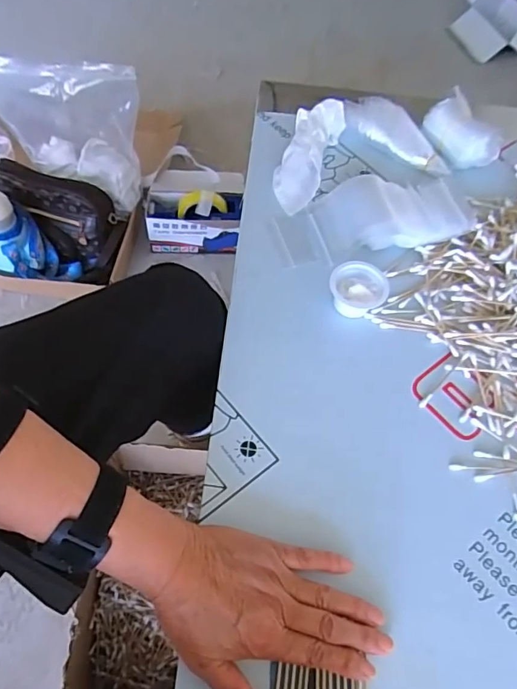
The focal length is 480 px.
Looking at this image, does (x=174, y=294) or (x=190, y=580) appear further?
(x=174, y=294)

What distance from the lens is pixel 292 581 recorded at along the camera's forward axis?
33.5 centimetres

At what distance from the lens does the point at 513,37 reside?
1.488m

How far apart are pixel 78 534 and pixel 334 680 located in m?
0.206

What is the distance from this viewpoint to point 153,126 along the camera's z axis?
1.267 metres

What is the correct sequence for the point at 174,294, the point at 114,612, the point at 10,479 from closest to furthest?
the point at 10,479 < the point at 174,294 < the point at 114,612

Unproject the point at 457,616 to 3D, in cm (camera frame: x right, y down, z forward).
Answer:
(14.8, 20.4, 35.0)

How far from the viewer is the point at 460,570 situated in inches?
14.42

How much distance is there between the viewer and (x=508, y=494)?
398 millimetres

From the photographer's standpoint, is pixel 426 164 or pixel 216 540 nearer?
pixel 216 540

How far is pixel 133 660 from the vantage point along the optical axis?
63.5cm

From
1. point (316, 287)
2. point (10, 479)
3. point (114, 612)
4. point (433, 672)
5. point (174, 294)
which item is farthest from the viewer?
point (114, 612)

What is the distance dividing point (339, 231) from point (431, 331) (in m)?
0.141

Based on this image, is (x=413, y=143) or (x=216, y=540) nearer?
(x=216, y=540)

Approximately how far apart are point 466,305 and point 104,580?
0.594 metres

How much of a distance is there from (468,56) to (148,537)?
174.8cm

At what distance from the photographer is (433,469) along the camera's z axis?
1.333 ft

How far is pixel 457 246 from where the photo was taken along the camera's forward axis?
1.679 feet

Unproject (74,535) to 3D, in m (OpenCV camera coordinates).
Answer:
(-0.111, 0.115, 0.276)

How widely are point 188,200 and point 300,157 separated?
509 millimetres

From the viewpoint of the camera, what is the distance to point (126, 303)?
43.8cm

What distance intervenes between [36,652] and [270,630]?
579mm

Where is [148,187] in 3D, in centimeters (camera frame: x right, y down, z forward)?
(-23.8, -33.0, 106.2)
